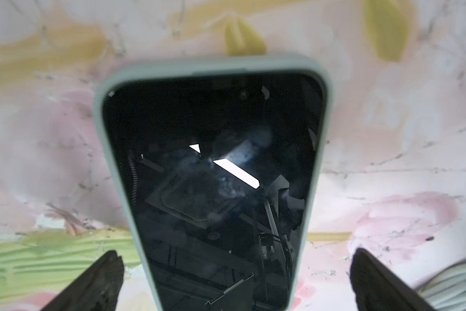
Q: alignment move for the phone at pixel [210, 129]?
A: Left by 9 mm, up by 51 mm
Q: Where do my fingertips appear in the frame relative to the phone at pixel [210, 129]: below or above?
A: Below
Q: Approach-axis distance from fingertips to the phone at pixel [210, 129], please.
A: 11 mm
